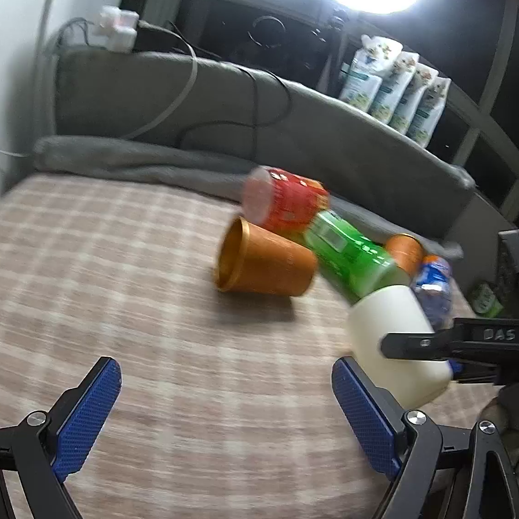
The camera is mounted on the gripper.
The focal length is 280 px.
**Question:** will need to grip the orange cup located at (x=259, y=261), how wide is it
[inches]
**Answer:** about 2 in

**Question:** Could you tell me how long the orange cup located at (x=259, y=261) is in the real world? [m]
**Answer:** about 0.10 m

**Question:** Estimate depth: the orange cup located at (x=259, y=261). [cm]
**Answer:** about 23 cm

